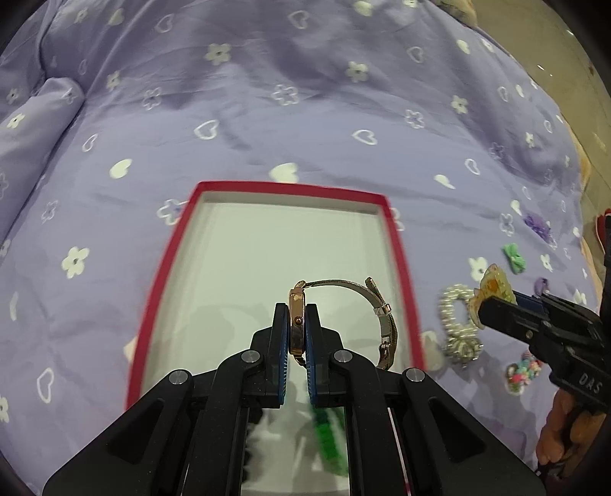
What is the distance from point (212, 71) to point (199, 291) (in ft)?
1.146

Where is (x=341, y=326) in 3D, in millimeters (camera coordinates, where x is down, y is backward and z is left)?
(63, -189, -39)

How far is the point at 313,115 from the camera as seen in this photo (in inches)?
13.03

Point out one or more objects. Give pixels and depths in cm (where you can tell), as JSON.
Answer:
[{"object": "red-rimmed box", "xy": [399, 244], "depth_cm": 21.2}, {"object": "lilac bedspread", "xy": [267, 107], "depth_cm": 31.9}, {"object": "rose-gold watch", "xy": [297, 324], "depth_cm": 10.8}, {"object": "purple bow", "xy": [537, 225]}]

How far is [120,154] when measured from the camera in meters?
0.271

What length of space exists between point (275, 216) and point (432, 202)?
213 millimetres

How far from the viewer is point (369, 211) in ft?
0.867

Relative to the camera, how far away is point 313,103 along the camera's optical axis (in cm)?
33.7

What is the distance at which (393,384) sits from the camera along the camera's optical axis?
6.8 centimetres

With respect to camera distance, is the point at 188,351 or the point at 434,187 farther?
the point at 434,187

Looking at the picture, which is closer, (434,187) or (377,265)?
(377,265)

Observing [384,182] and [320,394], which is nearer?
[320,394]

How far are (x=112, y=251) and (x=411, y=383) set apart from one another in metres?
0.276

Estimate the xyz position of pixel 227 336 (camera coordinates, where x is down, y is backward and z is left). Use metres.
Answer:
(0.068, -0.176, 0.054)

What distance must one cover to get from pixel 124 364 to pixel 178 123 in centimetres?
34.2

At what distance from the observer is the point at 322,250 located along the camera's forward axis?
232mm

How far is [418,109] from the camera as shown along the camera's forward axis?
356 millimetres

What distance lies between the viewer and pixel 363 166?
30.1 cm
